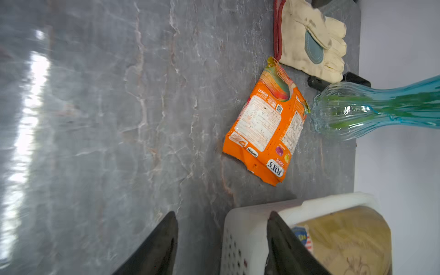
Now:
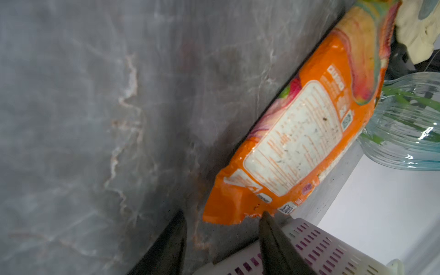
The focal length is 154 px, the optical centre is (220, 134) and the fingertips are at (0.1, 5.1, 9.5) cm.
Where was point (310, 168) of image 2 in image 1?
[270, 132]
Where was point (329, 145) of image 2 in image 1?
[274, 120]
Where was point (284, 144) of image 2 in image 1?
[249, 119]
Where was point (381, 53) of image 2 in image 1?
[288, 82]
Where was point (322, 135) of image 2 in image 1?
[267, 115]
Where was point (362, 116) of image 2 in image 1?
[288, 106]
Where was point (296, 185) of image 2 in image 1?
[268, 144]
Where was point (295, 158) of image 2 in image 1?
[258, 125]
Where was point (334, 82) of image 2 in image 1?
[262, 94]
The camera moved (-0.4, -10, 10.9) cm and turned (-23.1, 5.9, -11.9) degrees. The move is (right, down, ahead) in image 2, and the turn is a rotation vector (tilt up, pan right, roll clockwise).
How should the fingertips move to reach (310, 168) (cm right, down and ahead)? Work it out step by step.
Match in image 1: (270, 132)
Lens distortion: small
Corrected for the turn = (270, 132) rotated by (23.1, -5.9, 11.9) degrees = (262, 77)
Parallax in y = 77 − 168 = -91 px
Pixels from centre = 77 − 134 = -57 px
Depth = (focal length × move down − pixels from centre × move ahead) / parallax = (154 × (-10) − (-57) × 10.9) / (-91) = (-1540 − (-621.3)) / (-91) = -918.7 / (-91) = 10.1 cm
Right of the camera = (x − centre x) × depth / focal length = (310 − 220) × 10.1 / 154 = 5.9 cm
Down from the camera = (y − centre y) × depth / focal length = (168 − 134) × 10.1 / 154 = 2.2 cm
From the fingertips = (right, down, depth) − fingertips = (5.9, 2.2, 10.1) − (0.1, 5.1, 9.5) = (5.8, -2.9, 0.6) cm
Is that point where the fingertips would close? no
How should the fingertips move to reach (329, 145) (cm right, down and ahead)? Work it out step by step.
Match in image 1: (274, 120)
Lens distortion: small
Corrected for the turn = (274, 120) rotated by (23.1, -5.9, 11.9) degrees = (270, 65)
Parallax in y = 65 − 145 = -80 px
Pixels from centre = 65 − 134 = -69 px
Depth = (focal length × move down − pixels from centre × move ahead) / parallax = (154 × (-10) − (-69) × 10.9) / (-80) = (-1540 − (-752.1)) / (-80) = -787.9 / (-80) = 9.8 cm
Right of the camera = (x − centre x) × depth / focal length = (329 − 220) × 9.8 / 154 = 6.9 cm
Down from the camera = (y − centre y) × depth / focal length = (145 − 134) × 9.8 / 154 = 0.7 cm
From the fingertips = (right, down, depth) − fingertips = (6.9, 0.7, 9.8) − (0.1, 5.1, 9.5) = (6.8, -4.4, 0.3) cm
Is that point where the fingertips would close? no
